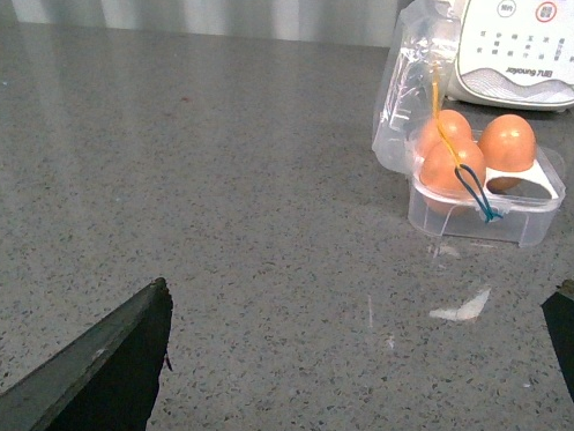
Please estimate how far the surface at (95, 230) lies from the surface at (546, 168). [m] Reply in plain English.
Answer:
0.320 m or so.
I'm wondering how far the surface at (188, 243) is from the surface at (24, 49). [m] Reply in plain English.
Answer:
Somewhere around 0.543 m.
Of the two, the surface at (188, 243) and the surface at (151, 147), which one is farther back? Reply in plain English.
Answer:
The surface at (151, 147) is the farther one.
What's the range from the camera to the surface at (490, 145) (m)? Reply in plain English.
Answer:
Maybe 0.327 m.
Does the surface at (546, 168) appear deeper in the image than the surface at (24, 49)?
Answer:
No
